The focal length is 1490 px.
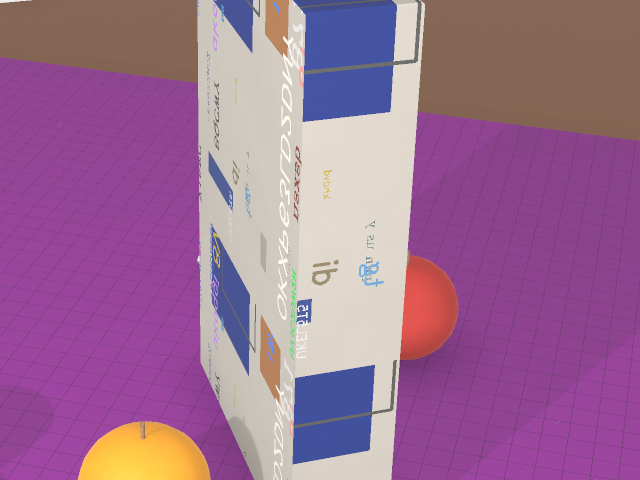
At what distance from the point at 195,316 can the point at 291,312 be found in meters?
0.29

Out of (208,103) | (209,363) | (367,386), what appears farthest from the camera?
(209,363)

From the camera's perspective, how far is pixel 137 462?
2.562 ft

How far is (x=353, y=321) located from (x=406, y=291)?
0.20m

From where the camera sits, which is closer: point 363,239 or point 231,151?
point 363,239

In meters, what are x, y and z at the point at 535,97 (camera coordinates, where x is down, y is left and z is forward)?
(-0.310, -0.469, 3.250)

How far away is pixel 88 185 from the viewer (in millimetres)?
1180

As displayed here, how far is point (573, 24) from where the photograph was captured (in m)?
3.63

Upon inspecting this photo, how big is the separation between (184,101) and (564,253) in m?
0.39

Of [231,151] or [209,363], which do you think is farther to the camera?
[209,363]

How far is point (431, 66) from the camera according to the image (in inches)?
133.04

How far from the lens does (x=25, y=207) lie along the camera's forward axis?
1145 millimetres

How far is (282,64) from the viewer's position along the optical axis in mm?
702

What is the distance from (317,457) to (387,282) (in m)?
0.11

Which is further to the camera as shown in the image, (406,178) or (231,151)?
(231,151)

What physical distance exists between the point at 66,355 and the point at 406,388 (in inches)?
8.76

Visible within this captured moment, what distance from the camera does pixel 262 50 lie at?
2.400ft

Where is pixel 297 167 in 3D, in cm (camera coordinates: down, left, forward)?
(-3.4, 1.1, 70.0)

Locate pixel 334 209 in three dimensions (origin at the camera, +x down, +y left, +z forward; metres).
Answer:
(-0.015, -0.007, 0.712)

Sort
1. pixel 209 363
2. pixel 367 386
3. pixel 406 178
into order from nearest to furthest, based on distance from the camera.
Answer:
1. pixel 406 178
2. pixel 367 386
3. pixel 209 363

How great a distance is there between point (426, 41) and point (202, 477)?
9.159 ft

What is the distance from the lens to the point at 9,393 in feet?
3.07

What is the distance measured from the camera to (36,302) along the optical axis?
3.376ft
